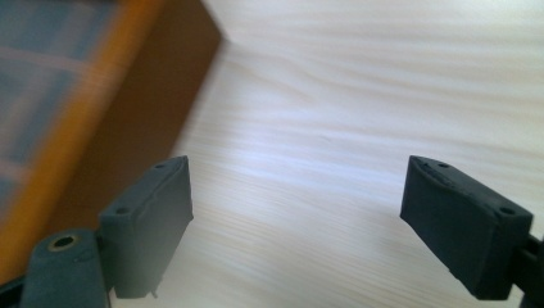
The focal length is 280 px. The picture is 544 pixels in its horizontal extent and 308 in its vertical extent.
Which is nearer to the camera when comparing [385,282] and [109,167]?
[385,282]

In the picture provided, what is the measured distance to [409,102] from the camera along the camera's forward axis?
0.153 metres

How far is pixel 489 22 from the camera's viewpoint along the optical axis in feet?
0.502

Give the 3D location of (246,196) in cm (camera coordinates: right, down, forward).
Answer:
(-1.4, 2.5, 16.3)

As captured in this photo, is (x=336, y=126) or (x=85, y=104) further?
(x=336, y=126)

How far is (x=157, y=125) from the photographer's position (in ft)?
0.560

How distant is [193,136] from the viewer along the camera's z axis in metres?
0.191

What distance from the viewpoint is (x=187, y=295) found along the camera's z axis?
154 millimetres

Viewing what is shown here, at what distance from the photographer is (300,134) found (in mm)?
167

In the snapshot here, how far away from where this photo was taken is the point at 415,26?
0.166 m

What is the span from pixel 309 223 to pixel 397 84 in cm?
9.3

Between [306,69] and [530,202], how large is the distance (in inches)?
5.17

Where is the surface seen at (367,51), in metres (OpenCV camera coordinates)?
(0.059, -0.062, 0.170)

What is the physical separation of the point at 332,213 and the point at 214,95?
113mm

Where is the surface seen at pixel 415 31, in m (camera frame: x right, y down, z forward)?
(0.085, -0.073, 0.165)

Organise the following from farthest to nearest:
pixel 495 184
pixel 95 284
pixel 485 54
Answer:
pixel 485 54, pixel 495 184, pixel 95 284

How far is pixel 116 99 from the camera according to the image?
14.3 centimetres

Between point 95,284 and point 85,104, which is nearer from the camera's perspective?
point 95,284

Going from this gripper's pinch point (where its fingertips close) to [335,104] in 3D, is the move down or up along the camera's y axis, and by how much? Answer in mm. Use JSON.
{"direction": "up", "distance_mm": 36}

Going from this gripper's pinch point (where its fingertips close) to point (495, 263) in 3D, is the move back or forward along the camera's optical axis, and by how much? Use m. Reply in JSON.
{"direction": "back", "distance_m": 0.054}

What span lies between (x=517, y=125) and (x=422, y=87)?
0.046 metres

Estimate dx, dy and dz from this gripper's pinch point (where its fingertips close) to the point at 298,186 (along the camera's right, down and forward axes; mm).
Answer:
(6, 12, 44)

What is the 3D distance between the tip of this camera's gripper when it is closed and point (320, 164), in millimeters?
49

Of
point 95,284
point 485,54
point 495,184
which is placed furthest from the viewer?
point 485,54

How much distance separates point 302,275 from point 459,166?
0.094 meters

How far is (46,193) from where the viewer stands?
0.125m

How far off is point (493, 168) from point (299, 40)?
133 millimetres
